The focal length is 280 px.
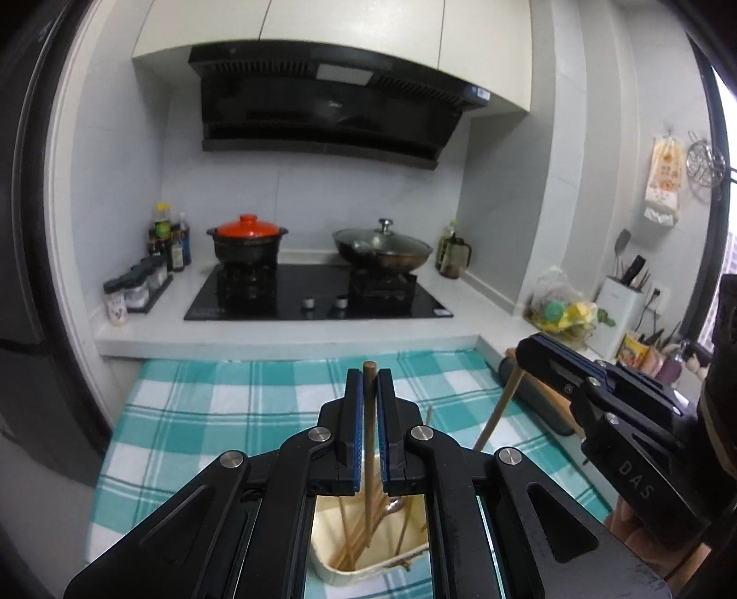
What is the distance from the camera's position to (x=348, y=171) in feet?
3.277

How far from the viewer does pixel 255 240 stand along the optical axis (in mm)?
703

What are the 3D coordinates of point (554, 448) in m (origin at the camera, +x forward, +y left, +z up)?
(0.439, -0.389, -0.295)

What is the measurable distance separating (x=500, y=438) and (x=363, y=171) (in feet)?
3.241

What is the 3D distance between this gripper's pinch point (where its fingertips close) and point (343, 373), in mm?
489

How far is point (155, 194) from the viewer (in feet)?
2.500

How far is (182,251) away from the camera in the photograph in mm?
851

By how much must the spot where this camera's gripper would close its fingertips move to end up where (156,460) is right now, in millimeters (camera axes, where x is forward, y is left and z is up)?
(182, 336, -215)

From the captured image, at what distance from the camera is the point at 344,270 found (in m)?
1.051

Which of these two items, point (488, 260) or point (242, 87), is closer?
point (242, 87)

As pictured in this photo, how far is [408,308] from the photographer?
2.704 ft

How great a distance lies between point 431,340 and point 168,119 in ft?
3.913

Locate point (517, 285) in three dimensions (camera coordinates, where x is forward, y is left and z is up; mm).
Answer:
(860, -508, 65)

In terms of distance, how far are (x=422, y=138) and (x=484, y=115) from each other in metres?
0.341

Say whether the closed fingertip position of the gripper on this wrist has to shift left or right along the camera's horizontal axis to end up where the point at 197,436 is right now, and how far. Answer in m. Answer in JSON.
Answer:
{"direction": "left", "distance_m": 0.287}

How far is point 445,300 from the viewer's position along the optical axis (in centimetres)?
91.8

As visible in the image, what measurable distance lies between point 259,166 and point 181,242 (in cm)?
39.5

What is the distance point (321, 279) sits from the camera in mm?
931

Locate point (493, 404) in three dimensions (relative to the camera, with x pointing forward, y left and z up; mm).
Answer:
(561, -283, -220)

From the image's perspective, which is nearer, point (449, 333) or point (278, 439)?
point (278, 439)

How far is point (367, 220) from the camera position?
3.645ft

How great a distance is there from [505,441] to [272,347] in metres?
0.522

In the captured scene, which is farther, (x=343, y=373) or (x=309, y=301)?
(x=309, y=301)

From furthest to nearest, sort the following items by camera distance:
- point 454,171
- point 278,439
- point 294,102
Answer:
1. point 454,171
2. point 294,102
3. point 278,439

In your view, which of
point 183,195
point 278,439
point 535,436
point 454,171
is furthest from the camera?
point 454,171

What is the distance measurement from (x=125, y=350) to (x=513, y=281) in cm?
115.0

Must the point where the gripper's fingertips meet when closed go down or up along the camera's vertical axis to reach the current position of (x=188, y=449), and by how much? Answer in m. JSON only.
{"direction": "down", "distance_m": 0.201}
